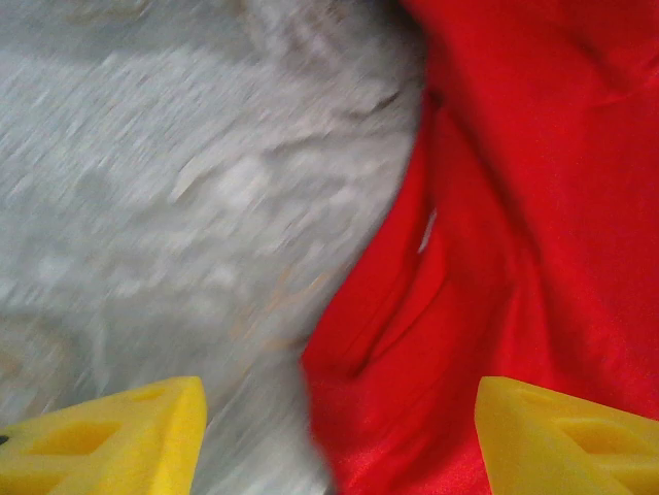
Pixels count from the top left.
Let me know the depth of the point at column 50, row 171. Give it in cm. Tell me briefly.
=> In this image, the depth of the point at column 50, row 171 is roughly 13cm.
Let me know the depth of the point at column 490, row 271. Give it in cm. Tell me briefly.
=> In this image, the depth of the point at column 490, row 271 is roughly 17cm.
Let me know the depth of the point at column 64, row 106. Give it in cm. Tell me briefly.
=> In this image, the depth of the point at column 64, row 106 is roughly 13cm.
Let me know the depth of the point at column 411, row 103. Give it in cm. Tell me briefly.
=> In this image, the depth of the point at column 411, row 103 is roughly 20cm.
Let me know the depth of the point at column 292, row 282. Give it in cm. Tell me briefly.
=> In this image, the depth of the point at column 292, row 282 is roughly 15cm.
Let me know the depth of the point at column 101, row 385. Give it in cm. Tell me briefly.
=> In this image, the depth of the point at column 101, row 385 is roughly 12cm.
